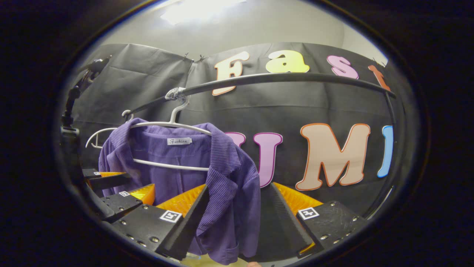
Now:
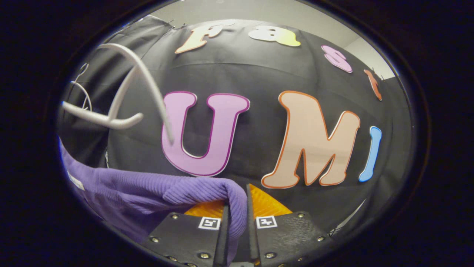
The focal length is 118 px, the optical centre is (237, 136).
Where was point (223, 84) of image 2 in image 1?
[261, 124]
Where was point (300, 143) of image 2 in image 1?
[320, 159]
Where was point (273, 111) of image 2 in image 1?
[298, 138]
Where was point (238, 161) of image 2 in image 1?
[279, 175]
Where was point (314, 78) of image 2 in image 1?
[325, 103]
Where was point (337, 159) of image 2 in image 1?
[352, 164]
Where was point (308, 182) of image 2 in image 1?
[330, 184]
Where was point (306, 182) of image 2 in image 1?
[328, 184]
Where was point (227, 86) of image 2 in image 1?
[265, 125]
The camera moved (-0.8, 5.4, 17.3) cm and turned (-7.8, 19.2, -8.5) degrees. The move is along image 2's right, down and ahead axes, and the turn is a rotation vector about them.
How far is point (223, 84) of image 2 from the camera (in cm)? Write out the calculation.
In image 1: (261, 124)
Lens distortion: too large to triangulate
Depth by eye ~ 32.4 cm
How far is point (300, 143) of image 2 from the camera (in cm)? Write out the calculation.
In image 1: (320, 159)
Lens distortion: too large to triangulate
Depth by eye ~ 27.5 cm
